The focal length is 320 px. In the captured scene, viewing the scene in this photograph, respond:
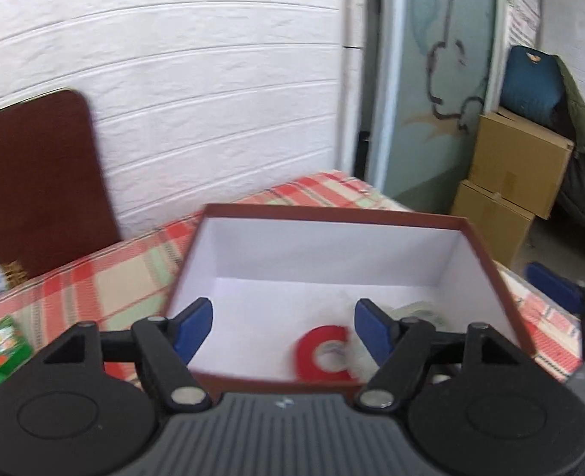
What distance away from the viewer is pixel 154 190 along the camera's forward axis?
0.44 meters

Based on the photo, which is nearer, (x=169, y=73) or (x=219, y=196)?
(x=169, y=73)

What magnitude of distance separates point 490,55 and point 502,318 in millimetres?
1225

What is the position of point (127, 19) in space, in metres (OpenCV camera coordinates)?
(-0.203, -0.271, 0.288)

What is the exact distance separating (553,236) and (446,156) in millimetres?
842

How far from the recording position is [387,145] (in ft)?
2.33

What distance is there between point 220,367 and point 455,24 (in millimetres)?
1018

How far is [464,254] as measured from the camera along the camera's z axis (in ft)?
0.98

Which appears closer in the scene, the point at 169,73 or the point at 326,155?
the point at 169,73

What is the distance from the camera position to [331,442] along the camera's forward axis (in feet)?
0.16

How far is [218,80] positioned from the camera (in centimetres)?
41.8

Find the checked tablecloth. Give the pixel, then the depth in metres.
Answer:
(120,270), 0.347 metres

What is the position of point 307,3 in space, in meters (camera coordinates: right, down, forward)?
(0.029, -0.394, 0.434)

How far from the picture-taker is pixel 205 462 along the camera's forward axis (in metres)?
0.04

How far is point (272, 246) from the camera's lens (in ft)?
1.06

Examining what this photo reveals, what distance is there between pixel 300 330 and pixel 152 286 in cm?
17.1

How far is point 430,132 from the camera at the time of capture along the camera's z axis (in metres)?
0.85

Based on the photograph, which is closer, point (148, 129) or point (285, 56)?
point (148, 129)

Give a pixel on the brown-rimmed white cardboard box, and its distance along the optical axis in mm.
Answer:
[334, 213], 301 mm
